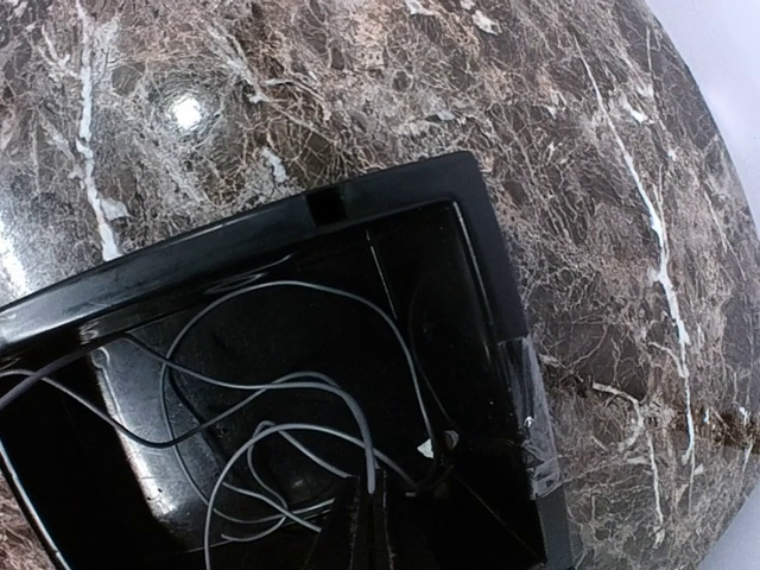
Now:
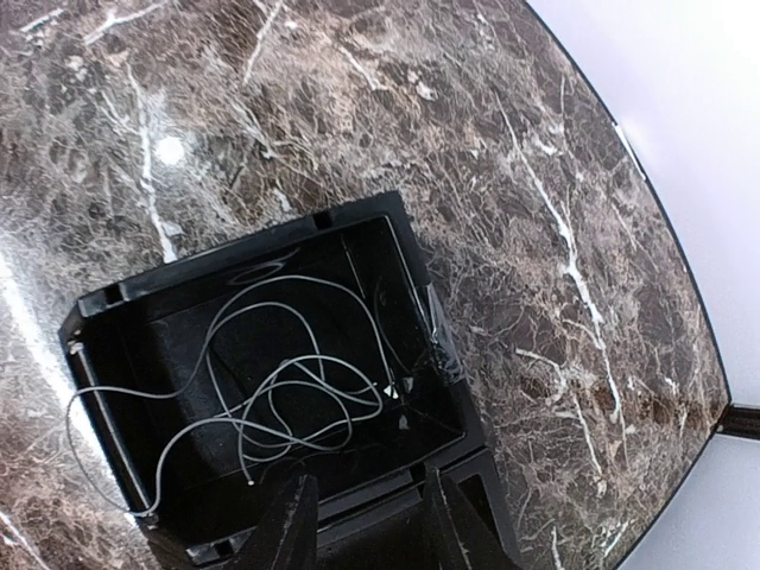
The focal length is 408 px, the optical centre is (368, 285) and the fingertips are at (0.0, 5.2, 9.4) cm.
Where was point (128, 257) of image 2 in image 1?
[57, 251]
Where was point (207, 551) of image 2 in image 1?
out of view
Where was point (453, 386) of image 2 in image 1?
[542, 500]
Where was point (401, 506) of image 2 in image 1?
out of view
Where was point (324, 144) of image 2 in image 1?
[341, 84]
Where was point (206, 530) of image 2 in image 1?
out of view
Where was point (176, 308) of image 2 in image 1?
[119, 328]
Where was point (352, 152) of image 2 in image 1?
[381, 97]
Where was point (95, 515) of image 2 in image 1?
out of view
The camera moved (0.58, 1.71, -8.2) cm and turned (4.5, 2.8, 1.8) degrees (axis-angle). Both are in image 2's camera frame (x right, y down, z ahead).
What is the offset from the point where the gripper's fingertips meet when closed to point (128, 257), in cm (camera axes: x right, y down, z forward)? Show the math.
Match in image 1: (57, 251)
Lens distortion: too large to triangulate
Estimated depth ≈ 20.9 cm
Right of the camera ≈ -14.0 cm
Down from the camera ≈ -1.7 cm
From the fingertips = (right, down, depth) − fingertips = (-14.0, -1.7, 20.9) − (0.0, 5.2, 9.4) = (-14.0, -6.9, 11.5) cm
Between the fingers? no
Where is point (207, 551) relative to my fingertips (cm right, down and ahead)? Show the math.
Match in image 1: out of view, so can't triangulate
Estimated depth ≈ 13.3 cm
Right of the camera ≈ -6.6 cm
Down from the camera ≈ 10.8 cm
From the fingertips = (right, down, depth) − fingertips = (-6.6, 10.8, 13.3) − (0.0, 5.2, 9.4) = (-6.6, 5.6, 3.9) cm
Between the fingers? no
